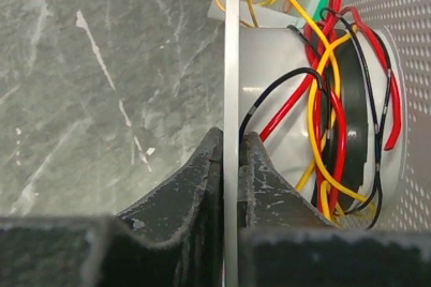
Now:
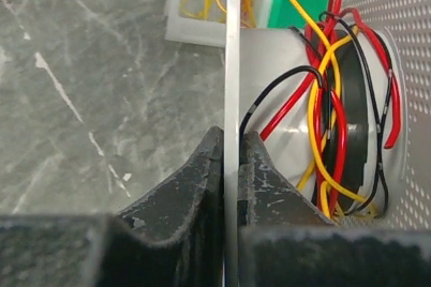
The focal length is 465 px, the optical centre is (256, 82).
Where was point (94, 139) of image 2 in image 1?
[124, 109]
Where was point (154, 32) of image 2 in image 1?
[197, 5]
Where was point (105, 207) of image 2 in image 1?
[126, 178]
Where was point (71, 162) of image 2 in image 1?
[98, 128]
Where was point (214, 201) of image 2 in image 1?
on the gripper
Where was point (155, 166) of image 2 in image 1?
[180, 144]
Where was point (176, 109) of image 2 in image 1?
[207, 89]
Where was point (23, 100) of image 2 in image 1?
[59, 58]
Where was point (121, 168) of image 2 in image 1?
[146, 142]
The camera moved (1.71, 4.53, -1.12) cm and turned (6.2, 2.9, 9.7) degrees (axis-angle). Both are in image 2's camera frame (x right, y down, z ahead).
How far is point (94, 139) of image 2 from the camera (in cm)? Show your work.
Same point in image 1: (124, 109)
Lens distortion: small
Corrected for the turn = (124, 109) rotated by (-6.2, -2.9, -9.7) degrees = (107, 185)
Parallax in y = 185 - 139 = 46 px
Pixels from centre = 185 - 82 = 103 px
Depth = (focal length * move down - pixels from centre * move ahead) / parallax = (465 * 4.53 - 103 * (-1.12)) / 46 = (2106.45 - (-115.36)) / 46 = 2221.81 / 46 = 48.3 cm
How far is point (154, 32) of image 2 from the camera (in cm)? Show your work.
Same point in image 1: (197, 5)
Lens distortion: small
Corrected for the turn = (197, 5) rotated by (-6.2, -2.9, -9.7) degrees = (166, 68)
Parallax in y = 68 - 32 = 36 px
Pixels from centre = 68 - 82 = -14 px
Depth = (focal length * move down - pixels from centre * move ahead) / parallax = (465 * 4.53 - (-14) * (-1.12)) / 36 = (2106.45 - 15.68) / 36 = 2090.77 / 36 = 58.1 cm
